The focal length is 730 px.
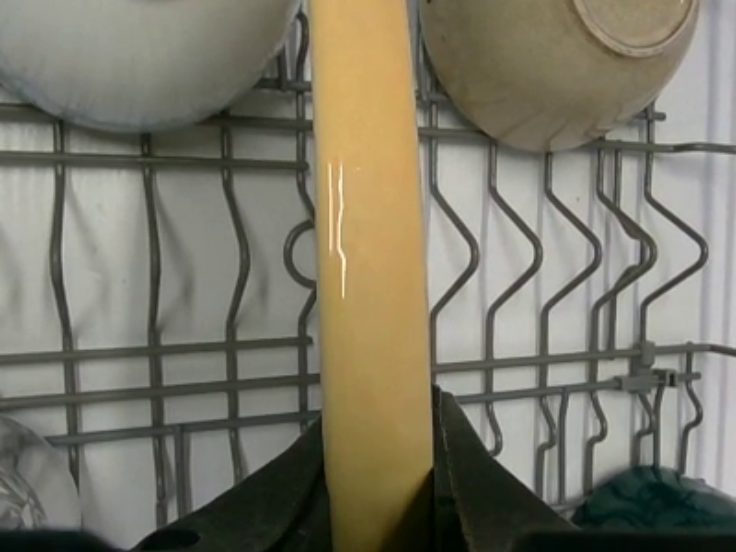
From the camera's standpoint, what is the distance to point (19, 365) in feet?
0.873

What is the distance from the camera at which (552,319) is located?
1.110 ft

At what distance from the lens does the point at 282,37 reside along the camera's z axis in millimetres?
254

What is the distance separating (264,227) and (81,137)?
0.237 feet

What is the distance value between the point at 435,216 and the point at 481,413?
0.092 metres

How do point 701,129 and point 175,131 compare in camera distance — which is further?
point 701,129

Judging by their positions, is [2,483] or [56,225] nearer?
[2,483]

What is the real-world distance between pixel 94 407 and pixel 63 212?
7.2 cm

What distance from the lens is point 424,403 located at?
0.310 feet

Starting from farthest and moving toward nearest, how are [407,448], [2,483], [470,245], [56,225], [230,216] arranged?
[470,245]
[230,216]
[56,225]
[2,483]
[407,448]

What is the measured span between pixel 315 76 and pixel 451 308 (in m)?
0.232

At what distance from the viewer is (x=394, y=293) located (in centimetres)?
9.3

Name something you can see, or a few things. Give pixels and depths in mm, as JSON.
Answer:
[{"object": "plate", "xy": [368, 210], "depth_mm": 94}]

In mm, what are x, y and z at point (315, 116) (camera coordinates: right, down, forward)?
(-7, -21, 96)

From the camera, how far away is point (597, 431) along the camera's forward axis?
34.9 centimetres

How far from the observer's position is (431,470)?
9.4 cm

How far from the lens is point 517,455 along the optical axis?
0.335m

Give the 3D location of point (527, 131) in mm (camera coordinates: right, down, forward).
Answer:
(67, -60, 303)
